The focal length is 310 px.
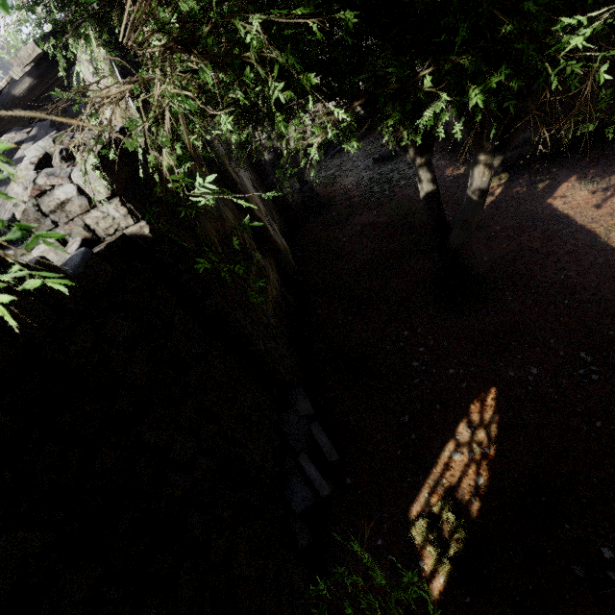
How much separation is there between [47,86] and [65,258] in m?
6.94

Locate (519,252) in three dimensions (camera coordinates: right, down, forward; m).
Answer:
(5.54, -1.44, 8.04)

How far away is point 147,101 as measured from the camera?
5.76 metres

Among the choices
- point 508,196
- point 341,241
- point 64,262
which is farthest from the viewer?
point 341,241

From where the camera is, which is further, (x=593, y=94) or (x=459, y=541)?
(x=593, y=94)

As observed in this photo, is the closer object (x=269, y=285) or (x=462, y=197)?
(x=269, y=285)

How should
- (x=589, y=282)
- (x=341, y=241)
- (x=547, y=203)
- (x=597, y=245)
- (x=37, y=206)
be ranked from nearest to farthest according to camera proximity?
(x=37, y=206) < (x=589, y=282) < (x=597, y=245) < (x=547, y=203) < (x=341, y=241)

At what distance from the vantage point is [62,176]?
3.45m

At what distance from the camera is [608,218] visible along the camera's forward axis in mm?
7629

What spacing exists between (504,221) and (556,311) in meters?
3.64

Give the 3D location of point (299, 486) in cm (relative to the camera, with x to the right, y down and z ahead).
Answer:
(-15, 321, 551)

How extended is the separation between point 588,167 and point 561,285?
4838mm

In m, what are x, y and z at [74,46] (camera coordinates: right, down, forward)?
(-2.93, -3.28, 3.87)

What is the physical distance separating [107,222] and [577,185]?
11.6 meters

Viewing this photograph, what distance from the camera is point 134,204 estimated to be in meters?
3.78

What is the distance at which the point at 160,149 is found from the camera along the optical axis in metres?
5.48

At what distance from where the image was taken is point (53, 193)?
3504 mm

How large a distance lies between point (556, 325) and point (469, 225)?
9.23 feet

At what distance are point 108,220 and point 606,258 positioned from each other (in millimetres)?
9790

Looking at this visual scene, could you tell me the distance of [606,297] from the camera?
6387 millimetres

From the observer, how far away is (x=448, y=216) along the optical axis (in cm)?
1035

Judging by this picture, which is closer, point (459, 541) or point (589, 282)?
point (459, 541)

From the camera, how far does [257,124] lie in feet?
17.1
